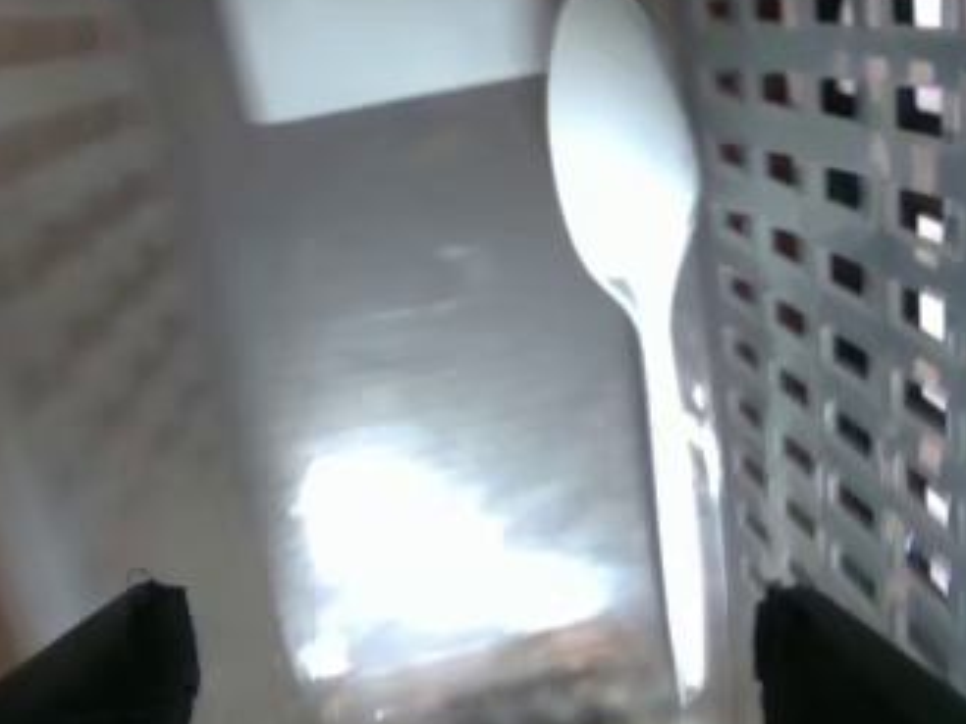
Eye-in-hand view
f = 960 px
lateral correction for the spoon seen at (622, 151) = right
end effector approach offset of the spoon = 119 millimeters
